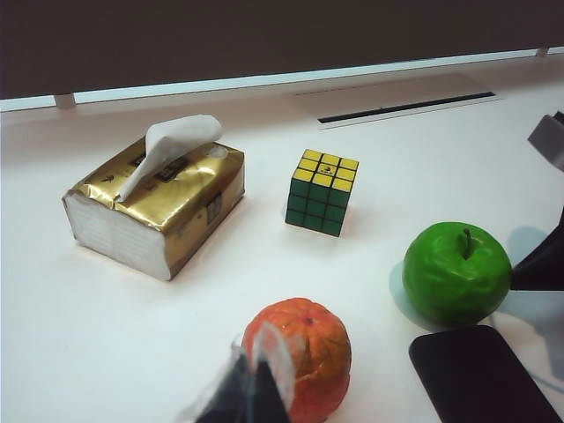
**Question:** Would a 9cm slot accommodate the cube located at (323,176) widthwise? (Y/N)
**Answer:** Y.

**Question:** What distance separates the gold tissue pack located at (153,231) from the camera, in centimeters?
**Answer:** The gold tissue pack located at (153,231) sits about 30.6cm away.

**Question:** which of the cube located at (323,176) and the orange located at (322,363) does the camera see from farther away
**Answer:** I think the cube.

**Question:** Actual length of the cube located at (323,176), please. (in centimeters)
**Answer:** I'd guess 7.8cm.

